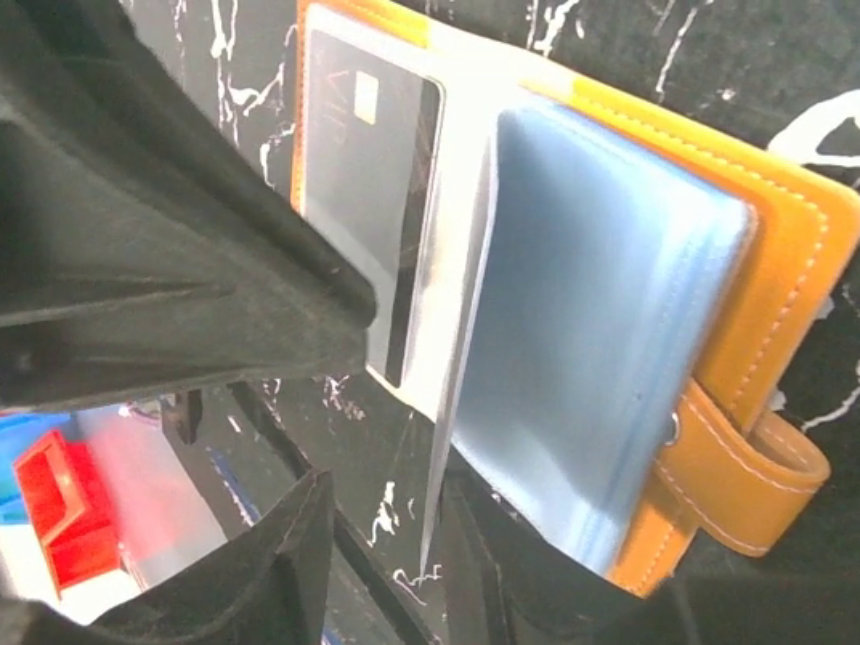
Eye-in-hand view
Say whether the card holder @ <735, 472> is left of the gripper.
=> no
